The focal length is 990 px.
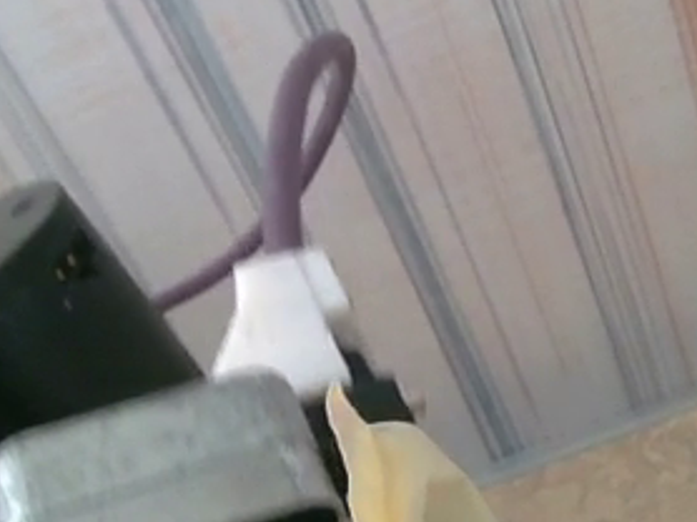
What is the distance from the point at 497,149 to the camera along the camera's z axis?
2.124 feet

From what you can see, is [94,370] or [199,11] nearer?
[94,370]

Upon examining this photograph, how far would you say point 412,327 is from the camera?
2.332 feet

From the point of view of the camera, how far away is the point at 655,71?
626 millimetres

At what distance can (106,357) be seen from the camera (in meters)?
0.216

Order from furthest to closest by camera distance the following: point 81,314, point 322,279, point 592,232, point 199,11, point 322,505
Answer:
point 592,232, point 199,11, point 81,314, point 322,279, point 322,505

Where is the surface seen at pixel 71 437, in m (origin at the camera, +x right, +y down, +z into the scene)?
(-0.035, 0.022, 0.126)

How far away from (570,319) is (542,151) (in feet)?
0.447

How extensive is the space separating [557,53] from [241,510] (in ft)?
1.784

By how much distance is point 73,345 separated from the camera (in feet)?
0.689

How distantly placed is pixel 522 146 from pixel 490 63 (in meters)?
0.062

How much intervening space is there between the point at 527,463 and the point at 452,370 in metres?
0.110

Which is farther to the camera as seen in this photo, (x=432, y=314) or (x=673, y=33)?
(x=432, y=314)

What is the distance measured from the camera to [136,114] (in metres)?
0.622

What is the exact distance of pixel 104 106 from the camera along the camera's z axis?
619 mm

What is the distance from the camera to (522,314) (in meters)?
0.710

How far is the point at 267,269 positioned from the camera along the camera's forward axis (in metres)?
0.163

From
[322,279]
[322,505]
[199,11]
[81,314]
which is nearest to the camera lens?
[322,505]

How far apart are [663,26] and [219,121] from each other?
285mm

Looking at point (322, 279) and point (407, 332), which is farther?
point (407, 332)

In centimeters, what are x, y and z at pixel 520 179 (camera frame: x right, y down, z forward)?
(11.5, -5.4, 65.8)

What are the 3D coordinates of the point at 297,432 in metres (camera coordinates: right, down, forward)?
(-0.007, 0.022, 0.128)

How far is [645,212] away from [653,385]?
14.9cm
